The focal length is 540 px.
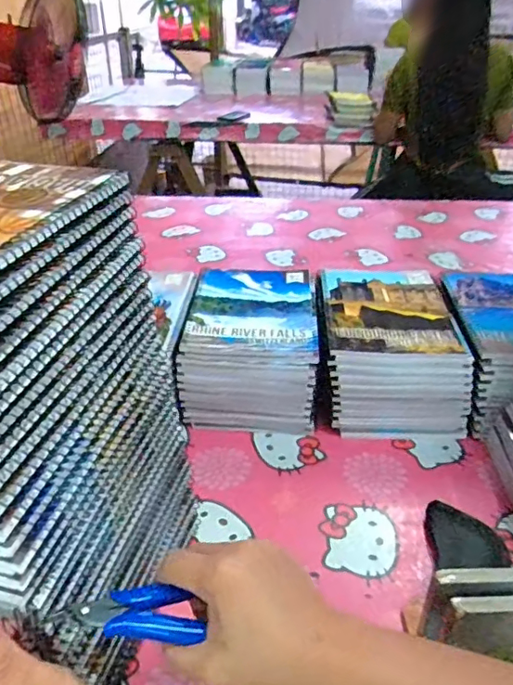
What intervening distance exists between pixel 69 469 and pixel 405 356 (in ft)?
1.270

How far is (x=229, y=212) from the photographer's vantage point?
1255 millimetres

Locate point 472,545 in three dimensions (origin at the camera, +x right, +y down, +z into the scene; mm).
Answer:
(198, 186, 504)

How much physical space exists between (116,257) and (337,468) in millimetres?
371

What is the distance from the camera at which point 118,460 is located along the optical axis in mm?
369

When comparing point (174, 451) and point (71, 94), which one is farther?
point (71, 94)

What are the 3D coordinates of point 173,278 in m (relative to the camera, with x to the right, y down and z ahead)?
(-0.113, -0.086, 0.729)

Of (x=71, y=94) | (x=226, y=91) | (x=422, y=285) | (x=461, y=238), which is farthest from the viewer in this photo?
(x=226, y=91)

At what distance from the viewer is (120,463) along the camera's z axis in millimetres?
374

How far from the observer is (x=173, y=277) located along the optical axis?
2.405 feet

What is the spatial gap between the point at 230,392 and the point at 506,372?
0.299 m

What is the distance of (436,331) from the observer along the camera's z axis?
625mm

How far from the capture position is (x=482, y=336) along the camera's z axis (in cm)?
61.3

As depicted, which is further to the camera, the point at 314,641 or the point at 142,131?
the point at 142,131

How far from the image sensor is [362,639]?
29.6cm

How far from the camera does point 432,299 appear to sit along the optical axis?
0.685 metres

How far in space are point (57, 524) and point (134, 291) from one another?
0.518ft

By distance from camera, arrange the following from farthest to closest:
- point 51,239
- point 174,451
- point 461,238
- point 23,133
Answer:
point 23,133 > point 461,238 > point 174,451 > point 51,239

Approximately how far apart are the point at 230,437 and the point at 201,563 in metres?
0.340

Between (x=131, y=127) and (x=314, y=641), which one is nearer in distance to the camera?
(x=314, y=641)

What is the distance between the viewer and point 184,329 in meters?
0.618

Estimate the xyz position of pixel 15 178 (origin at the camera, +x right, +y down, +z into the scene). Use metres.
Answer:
(-0.155, -0.105, 0.342)

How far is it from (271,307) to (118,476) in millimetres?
341
